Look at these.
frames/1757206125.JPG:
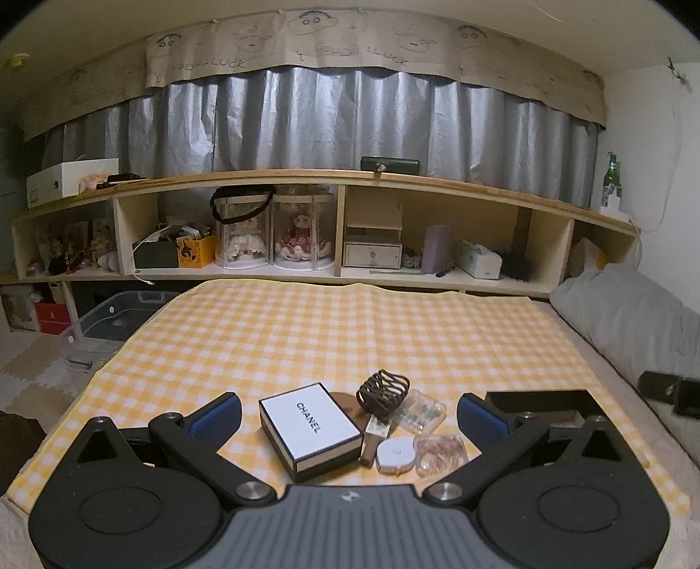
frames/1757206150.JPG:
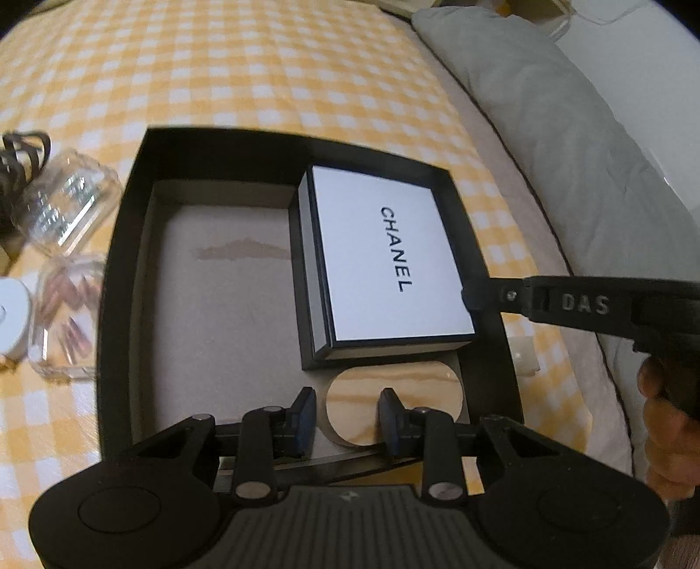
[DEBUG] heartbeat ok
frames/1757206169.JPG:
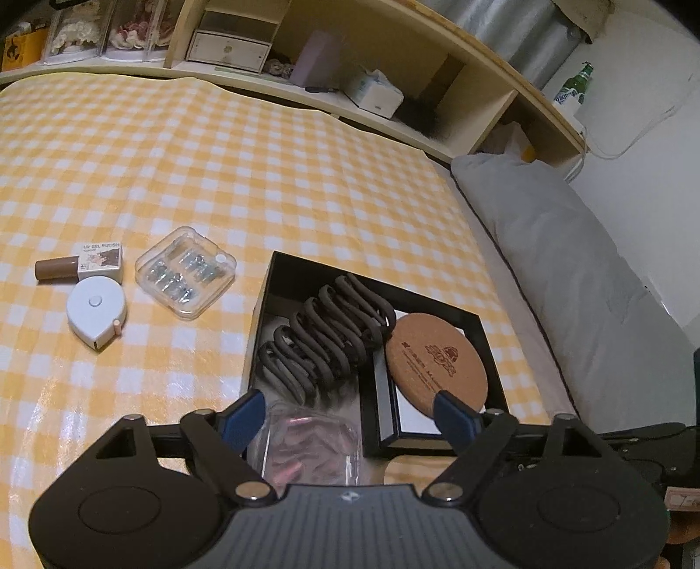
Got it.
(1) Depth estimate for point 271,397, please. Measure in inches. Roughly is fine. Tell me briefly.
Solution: 9 inches, roughly.
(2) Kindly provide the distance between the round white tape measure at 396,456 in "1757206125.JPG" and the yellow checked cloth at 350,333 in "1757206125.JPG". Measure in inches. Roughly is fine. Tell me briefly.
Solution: My estimate is 12 inches.
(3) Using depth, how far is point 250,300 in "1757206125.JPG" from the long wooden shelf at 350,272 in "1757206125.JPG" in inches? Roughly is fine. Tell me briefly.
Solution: About 12 inches, straight-line.
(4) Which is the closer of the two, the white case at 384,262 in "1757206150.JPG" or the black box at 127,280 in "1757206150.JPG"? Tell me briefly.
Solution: Should be the black box.
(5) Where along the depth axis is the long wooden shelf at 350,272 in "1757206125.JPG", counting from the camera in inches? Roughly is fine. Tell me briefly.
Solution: The depth is 36 inches.
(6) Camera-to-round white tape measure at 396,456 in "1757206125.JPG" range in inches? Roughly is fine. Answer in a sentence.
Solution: The round white tape measure at 396,456 in "1757206125.JPG" sits about 16 inches away.
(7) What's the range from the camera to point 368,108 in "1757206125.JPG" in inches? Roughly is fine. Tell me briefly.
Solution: 37 inches or so.
